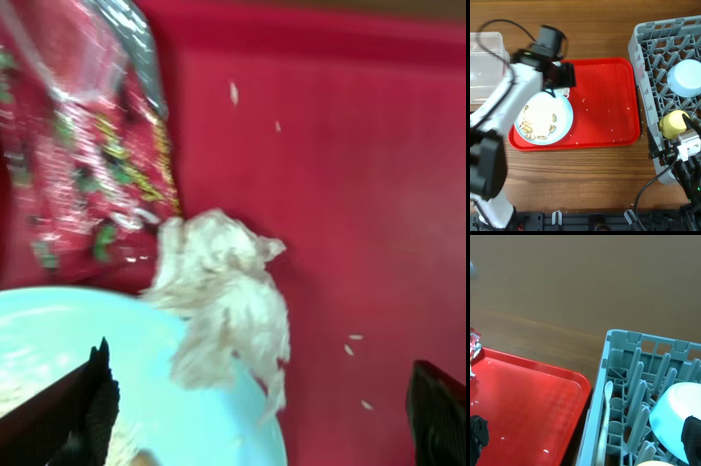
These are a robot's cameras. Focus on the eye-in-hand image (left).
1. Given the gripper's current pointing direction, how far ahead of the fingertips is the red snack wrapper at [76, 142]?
8.8 cm forward.
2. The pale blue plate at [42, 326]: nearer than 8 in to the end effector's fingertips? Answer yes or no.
Yes
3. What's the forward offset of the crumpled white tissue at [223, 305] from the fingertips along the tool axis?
5.9 cm forward.
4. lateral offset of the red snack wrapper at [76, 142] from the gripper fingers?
Best guess: 7.1 cm to the left.
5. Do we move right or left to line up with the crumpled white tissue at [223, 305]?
Left for the crumpled white tissue at [223, 305].
